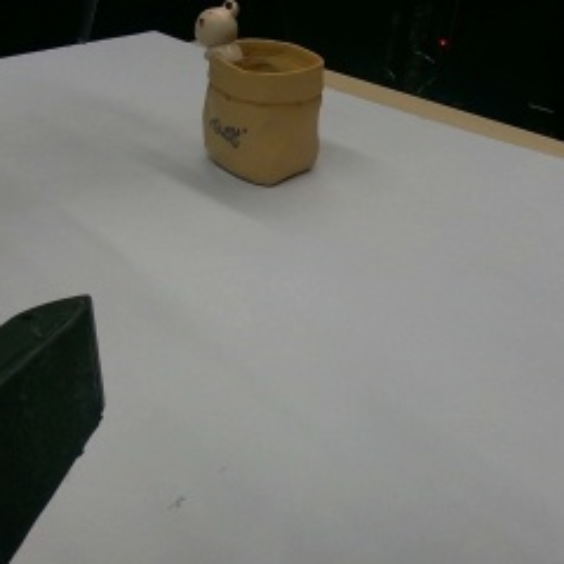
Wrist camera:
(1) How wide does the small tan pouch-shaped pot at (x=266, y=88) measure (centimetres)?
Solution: 7.6 centimetres
